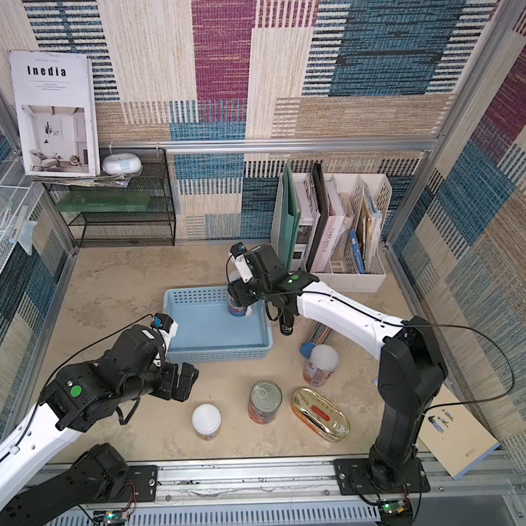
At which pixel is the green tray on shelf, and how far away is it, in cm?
(119, 201), 103.6 cm
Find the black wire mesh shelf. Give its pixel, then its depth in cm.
(154, 226), 121.4 cm
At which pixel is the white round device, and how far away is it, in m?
(118, 163), 0.870 m
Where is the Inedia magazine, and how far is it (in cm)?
(57, 106), 78.3 cm
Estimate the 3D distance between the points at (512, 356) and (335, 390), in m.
0.401
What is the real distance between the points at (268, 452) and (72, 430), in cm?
52.0
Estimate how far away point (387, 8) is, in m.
0.726
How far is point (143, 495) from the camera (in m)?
0.733
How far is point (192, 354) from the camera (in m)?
0.908
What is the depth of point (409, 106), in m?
0.899
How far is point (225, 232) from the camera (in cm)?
124.3
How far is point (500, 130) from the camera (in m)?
0.772
